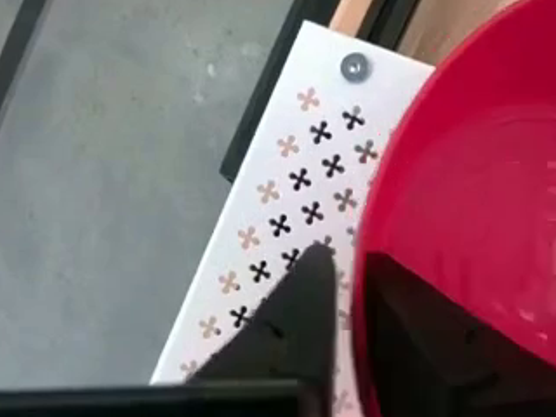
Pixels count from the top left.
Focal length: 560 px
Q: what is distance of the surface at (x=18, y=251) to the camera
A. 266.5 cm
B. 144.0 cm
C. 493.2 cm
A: B
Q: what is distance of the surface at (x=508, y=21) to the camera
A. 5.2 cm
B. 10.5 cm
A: B
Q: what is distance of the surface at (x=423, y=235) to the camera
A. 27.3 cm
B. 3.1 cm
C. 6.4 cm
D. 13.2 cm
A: D
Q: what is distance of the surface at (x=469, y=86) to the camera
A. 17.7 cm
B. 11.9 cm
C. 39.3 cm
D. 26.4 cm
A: B
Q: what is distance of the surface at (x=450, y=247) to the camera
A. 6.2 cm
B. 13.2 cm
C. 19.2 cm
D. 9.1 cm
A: B
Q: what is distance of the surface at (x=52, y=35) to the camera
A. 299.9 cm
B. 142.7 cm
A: B
